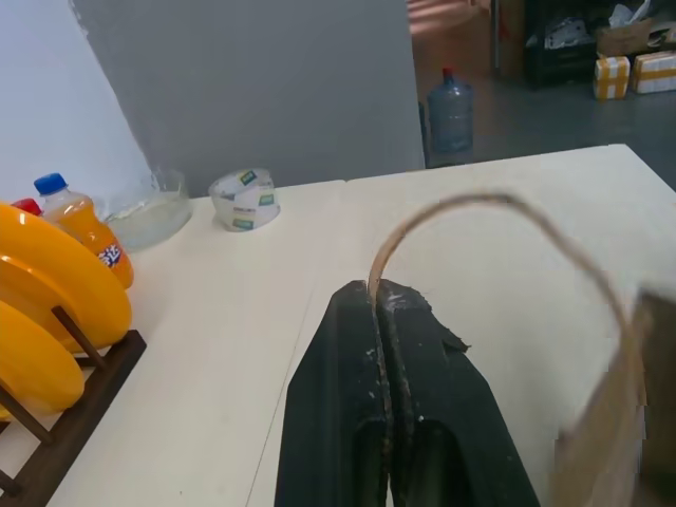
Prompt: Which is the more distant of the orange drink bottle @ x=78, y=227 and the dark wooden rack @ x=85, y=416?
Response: Farther: the orange drink bottle

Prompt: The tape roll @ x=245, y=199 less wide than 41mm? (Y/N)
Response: N.

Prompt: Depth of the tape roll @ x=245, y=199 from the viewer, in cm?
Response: About 56.1cm from the camera.

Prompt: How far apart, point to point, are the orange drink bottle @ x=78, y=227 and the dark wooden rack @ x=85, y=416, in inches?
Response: About 8.7in apart.

